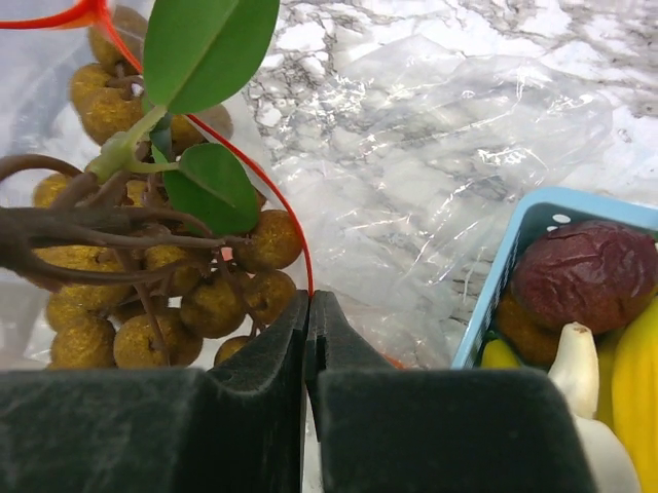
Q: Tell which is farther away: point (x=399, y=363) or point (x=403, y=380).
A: point (x=399, y=363)
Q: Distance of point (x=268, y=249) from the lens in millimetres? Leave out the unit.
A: 140
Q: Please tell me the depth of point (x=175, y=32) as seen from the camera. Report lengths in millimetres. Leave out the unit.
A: 105
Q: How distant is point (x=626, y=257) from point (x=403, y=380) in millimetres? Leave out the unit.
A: 190
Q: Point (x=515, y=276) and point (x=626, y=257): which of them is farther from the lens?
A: point (x=515, y=276)
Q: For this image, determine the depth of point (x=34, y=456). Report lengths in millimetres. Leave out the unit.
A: 30
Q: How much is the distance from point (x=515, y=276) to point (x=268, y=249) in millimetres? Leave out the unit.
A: 135
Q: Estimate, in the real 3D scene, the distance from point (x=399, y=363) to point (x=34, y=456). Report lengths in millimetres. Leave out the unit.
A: 276
